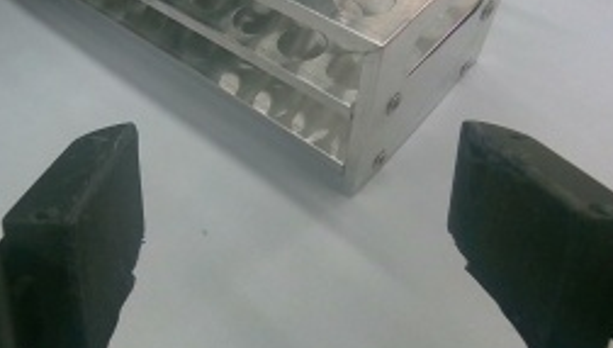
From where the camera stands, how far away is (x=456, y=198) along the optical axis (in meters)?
0.104

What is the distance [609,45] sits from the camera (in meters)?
0.269

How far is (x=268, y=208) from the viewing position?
0.672 ft

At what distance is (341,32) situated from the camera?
158mm

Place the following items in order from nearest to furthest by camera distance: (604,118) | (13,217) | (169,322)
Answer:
(13,217) → (169,322) → (604,118)

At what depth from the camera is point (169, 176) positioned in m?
0.212

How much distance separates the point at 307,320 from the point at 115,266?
0.345ft

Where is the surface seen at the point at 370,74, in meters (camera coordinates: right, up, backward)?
(0.019, 0.030, -0.161)

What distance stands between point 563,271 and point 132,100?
0.202 meters

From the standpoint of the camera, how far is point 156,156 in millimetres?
218

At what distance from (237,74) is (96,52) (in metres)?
0.083

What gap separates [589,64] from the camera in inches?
10.23

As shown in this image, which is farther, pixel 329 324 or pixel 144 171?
pixel 144 171

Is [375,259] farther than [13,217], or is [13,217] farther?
[375,259]

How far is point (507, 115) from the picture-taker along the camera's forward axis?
0.238 meters

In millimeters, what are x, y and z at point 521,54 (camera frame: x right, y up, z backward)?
(103, 57, -262)

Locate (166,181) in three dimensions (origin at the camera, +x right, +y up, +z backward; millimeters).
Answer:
(-57, -3, -211)

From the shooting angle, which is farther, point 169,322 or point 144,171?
point 144,171

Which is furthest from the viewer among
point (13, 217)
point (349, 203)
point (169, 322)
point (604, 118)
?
point (604, 118)

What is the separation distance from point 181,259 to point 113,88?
9.8 centimetres

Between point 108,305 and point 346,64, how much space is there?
0.127 m

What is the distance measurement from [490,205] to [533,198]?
0.011 meters

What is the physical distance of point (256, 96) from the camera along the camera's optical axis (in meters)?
0.224
